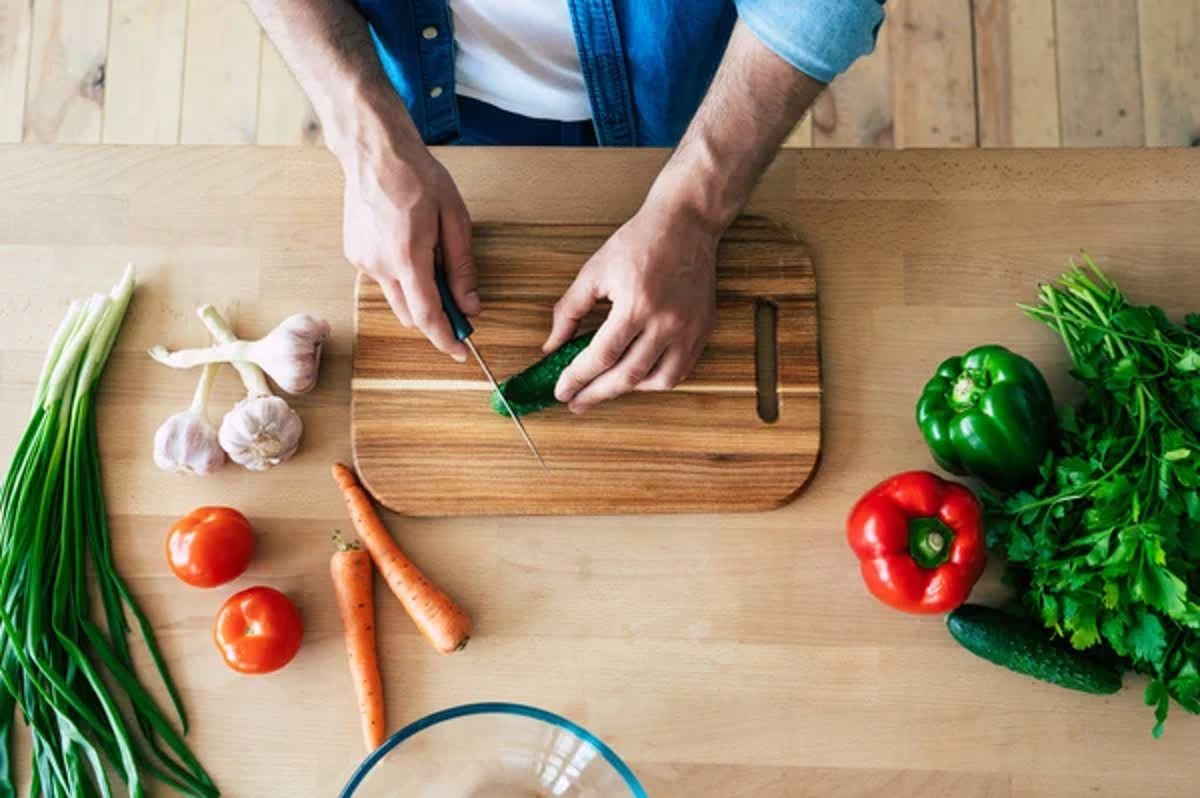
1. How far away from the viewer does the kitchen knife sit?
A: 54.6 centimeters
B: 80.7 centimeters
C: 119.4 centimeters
C
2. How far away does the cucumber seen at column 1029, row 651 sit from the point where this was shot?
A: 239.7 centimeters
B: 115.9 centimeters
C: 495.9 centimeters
B
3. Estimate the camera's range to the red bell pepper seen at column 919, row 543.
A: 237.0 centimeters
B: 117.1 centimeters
B
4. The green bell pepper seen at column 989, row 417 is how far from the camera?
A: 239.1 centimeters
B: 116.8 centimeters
B
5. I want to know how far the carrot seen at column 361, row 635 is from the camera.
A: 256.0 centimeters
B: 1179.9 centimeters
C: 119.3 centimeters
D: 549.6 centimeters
C
